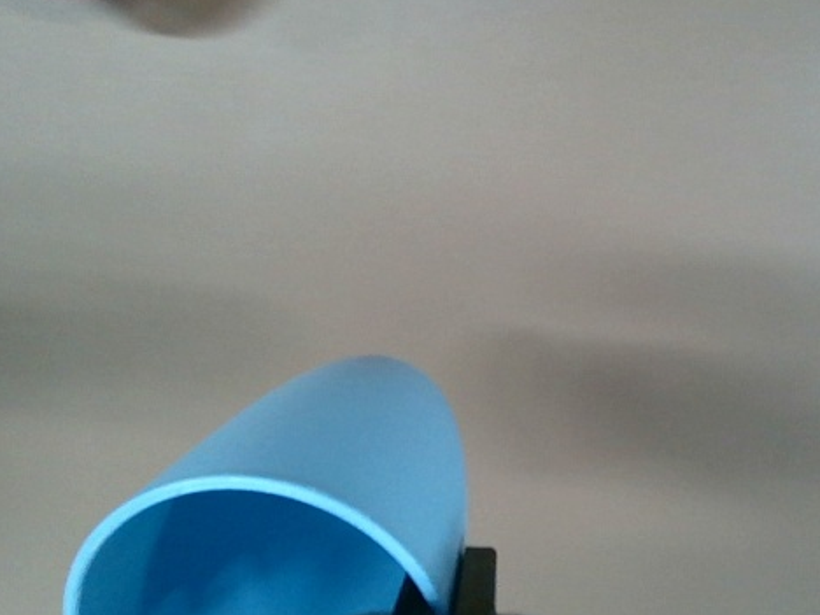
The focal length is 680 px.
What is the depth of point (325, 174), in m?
0.39
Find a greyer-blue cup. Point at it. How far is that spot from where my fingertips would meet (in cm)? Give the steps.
Where the fingertips would meet: pixel (457, 589), depth: about 16.4 cm
Greyer-blue cup: pixel (289, 528), depth: about 20.4 cm
Forward = object depth - fingertip depth = 20.4 - 16.4 = 4.0 cm
Right of the fingertips: about -5.3 cm
Down from the fingertips: about -0.4 cm
Straight-line distance = sqrt(forward^2 + right^2 + down^2) = sqrt(4.0^2 + (-5.3)^2 + (-0.4)^2) = 6.7 cm
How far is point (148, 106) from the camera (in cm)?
38.2
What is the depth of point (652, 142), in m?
0.38
